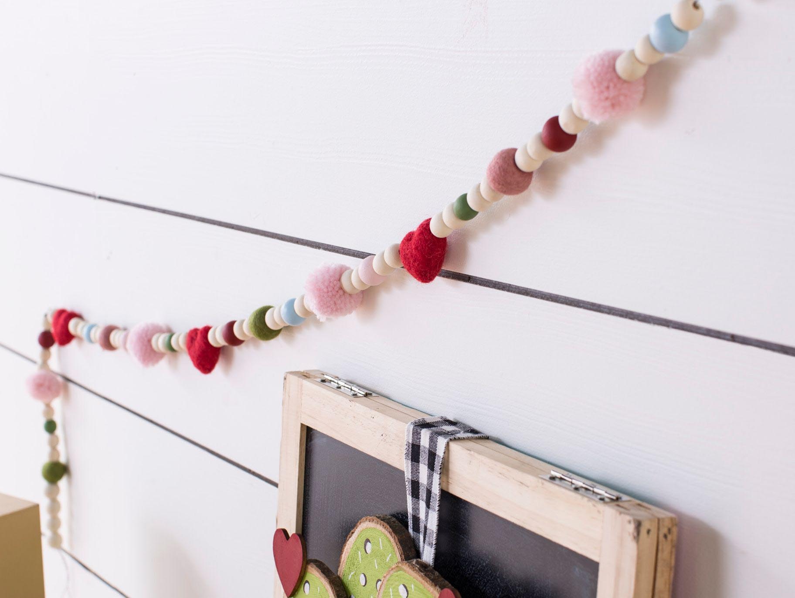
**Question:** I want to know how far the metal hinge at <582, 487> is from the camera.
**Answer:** 588 mm

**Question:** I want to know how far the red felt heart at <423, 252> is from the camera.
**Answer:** 671 mm

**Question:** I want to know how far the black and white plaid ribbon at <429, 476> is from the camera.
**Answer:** 659 mm

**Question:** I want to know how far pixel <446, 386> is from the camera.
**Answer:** 696 mm

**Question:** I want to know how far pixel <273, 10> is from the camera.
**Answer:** 790 mm

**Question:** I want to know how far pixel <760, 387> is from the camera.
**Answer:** 548 mm

